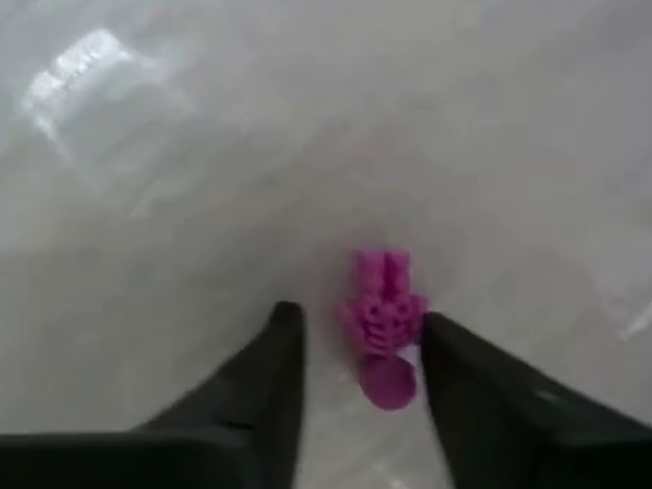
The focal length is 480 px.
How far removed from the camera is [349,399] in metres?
0.133

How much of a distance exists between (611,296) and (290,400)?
11.4 cm

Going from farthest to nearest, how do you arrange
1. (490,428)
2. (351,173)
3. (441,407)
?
(351,173) → (441,407) → (490,428)

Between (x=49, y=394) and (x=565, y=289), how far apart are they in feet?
0.459

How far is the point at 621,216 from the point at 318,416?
10.5 cm

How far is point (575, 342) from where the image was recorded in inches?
5.83

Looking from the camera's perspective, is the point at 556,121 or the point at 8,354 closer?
the point at 8,354

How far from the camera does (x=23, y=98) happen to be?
9.5 centimetres

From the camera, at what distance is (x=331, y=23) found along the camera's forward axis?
0.354 ft

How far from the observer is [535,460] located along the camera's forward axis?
6.0 cm

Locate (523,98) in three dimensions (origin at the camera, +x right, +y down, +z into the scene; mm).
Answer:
(51, -38, 126)

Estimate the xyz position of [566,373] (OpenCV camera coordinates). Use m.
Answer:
(0.075, 0.040, 0.150)

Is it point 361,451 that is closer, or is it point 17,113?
point 17,113

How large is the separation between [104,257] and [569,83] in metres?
0.124

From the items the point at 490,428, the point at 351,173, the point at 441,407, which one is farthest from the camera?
the point at 351,173

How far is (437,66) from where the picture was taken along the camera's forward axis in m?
0.117

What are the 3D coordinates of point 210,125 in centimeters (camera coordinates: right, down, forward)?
(-2.6, -2.6, 10.6)

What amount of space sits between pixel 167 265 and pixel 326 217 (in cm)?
3.9

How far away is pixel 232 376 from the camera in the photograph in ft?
0.242

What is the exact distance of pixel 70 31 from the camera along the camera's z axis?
0.095m

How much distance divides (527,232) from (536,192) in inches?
0.44

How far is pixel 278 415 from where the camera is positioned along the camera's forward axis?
73mm

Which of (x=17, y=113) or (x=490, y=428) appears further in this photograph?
(x=17, y=113)
